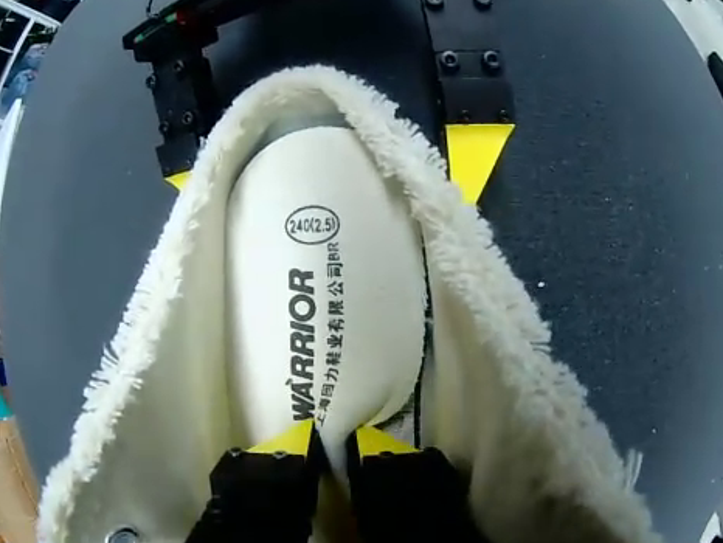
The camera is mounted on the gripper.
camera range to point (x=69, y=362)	158 mm.
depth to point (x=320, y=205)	98 mm.
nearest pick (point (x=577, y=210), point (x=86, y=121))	Point (x=577, y=210).
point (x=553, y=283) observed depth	103 mm.
